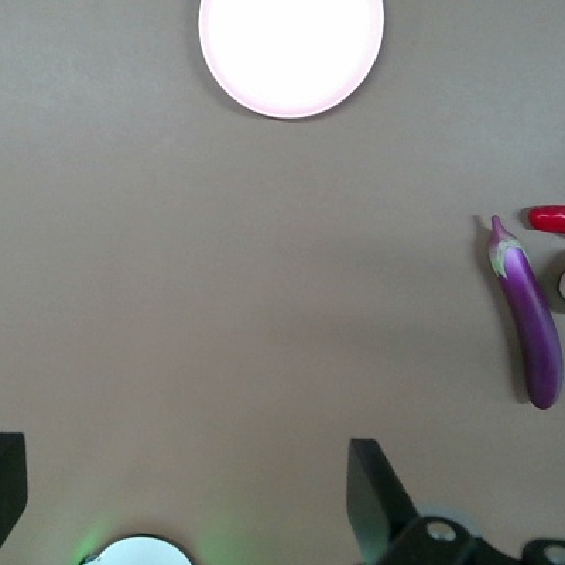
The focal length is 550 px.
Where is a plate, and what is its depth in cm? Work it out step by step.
Location: (291, 10)
Endpoints: (199, 20), (383, 20)
Apparent span = 383 − 199 = 184 px
Real span ≈ 19.9 cm
Distance from the camera = focal length × real span ÷ apparent span = 550 × 19.9 ÷ 184 = 59.5 cm
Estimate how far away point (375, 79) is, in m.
0.621
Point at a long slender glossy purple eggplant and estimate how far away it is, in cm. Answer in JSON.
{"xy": [543, 352], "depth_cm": 64.4}
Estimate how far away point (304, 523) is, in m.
0.735
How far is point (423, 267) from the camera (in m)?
0.663
